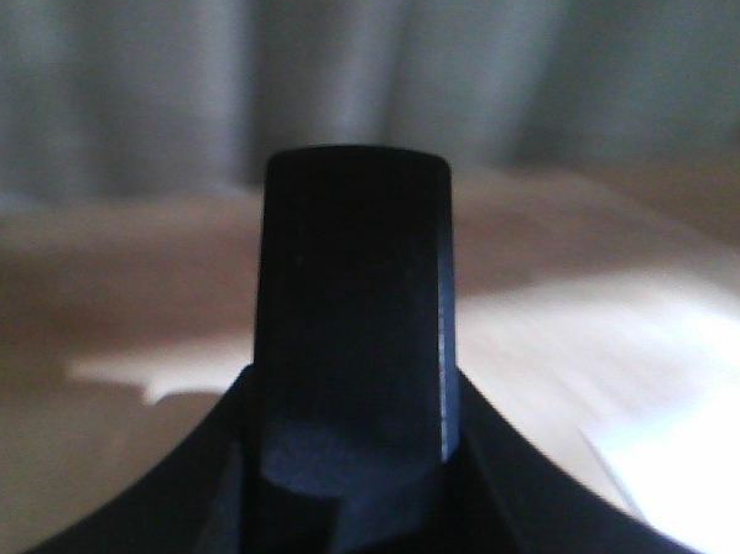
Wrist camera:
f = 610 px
Please determine whether point (100, 512) is closer to the camera than point (198, 463).
(1) No (2) Yes
Answer: 2
What's the distance from my viewpoint to point (111, 360)?
(1) 10cm (2) 22cm
Answer: 2
How far is point (262, 498) from where the picture was taken?
(1) 8cm (2) 18cm (3) 4cm
Answer: 1
Depth estimate for point (340, 495), please.
(1) 8cm (2) 14cm
Answer: 1
